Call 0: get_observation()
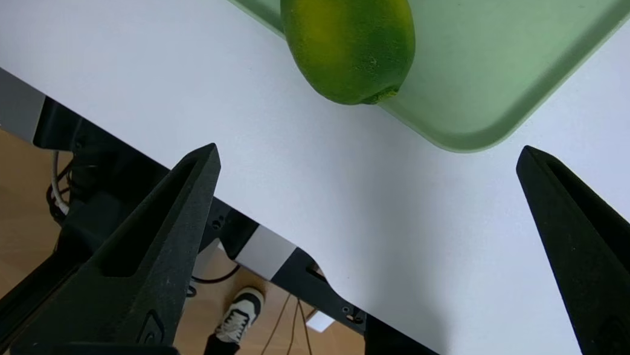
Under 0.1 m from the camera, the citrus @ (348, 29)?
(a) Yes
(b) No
b
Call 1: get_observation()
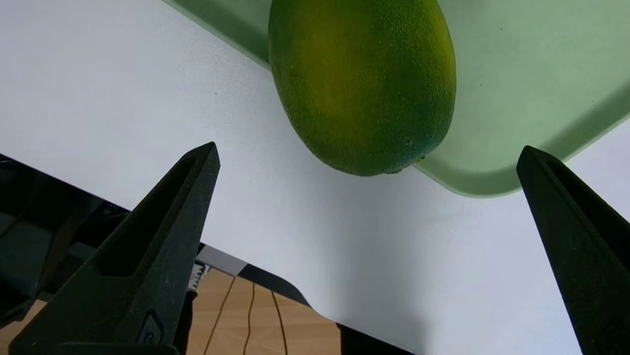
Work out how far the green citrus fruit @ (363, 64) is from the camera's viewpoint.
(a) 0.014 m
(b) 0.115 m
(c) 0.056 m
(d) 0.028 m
b
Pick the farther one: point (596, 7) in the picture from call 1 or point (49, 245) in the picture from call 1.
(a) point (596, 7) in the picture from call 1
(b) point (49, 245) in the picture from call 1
b
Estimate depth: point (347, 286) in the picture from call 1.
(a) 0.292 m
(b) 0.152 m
a
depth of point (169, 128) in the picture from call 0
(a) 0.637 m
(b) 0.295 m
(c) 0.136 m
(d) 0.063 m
b
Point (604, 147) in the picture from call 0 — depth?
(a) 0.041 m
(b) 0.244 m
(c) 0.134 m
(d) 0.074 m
b
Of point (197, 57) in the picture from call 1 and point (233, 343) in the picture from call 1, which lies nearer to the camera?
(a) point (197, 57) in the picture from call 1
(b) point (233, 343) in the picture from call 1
a
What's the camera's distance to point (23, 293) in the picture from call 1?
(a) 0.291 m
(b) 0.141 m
a
